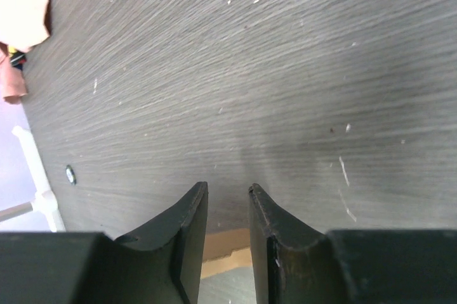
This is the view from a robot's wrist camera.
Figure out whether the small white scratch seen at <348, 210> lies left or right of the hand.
right
